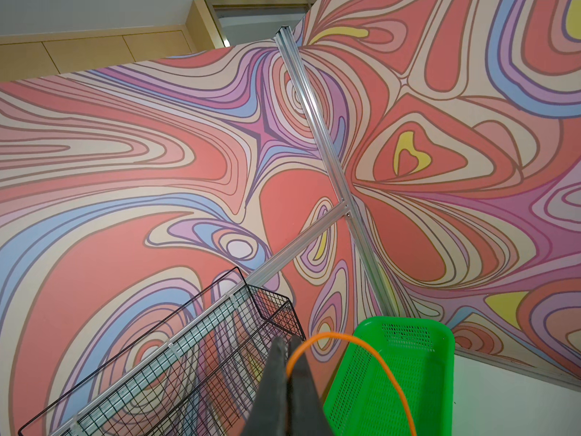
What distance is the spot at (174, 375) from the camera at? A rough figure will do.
48 cm

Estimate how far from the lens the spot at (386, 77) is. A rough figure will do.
56 cm

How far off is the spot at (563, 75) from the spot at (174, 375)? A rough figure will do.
82 cm

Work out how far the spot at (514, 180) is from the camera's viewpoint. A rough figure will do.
48 cm

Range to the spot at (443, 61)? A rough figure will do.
48 cm

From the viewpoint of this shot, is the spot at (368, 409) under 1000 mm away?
yes

